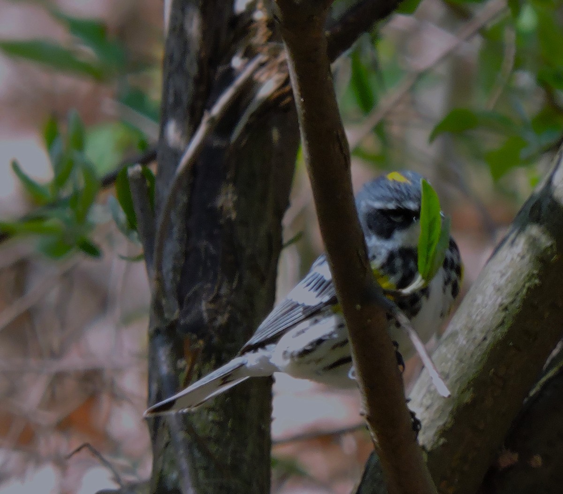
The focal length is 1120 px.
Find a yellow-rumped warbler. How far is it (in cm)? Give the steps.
Position in the image: (316, 304)
Edges: (145, 414), (451, 239)
Size in pixels = √((451 - 145)² + (414 - 239)²) = 353 px
Physical size ≈ 12.5 cm
Distance from the camera = focal length · physical size / size in pixels = 1120 · 12.5 / 353 = 39.7 cm
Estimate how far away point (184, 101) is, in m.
0.417
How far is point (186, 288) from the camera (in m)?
0.397
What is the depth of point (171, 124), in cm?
41.9
